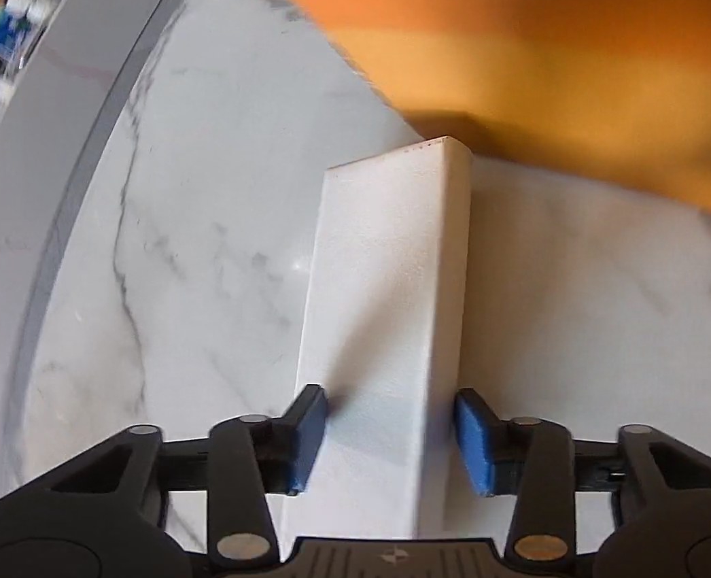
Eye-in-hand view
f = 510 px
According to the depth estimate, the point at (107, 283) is thirty-two centimetres from the camera.
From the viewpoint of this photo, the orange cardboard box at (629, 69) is nine centimetres away.
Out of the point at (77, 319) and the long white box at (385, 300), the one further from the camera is the point at (77, 319).
